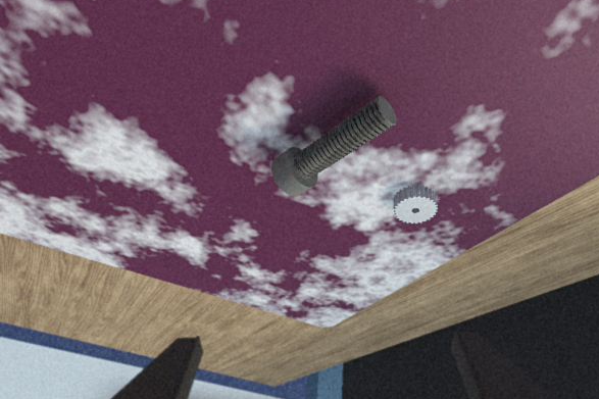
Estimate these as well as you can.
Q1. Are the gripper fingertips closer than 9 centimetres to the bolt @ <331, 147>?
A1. No.

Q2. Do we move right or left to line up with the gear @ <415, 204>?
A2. Right.

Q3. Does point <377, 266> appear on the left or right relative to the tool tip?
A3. Right.

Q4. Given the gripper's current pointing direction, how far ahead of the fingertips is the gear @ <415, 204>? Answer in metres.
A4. 0.190 metres.

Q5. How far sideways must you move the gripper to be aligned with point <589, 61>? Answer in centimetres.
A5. 14.6 centimetres right.

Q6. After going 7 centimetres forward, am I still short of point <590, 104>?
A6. Yes.

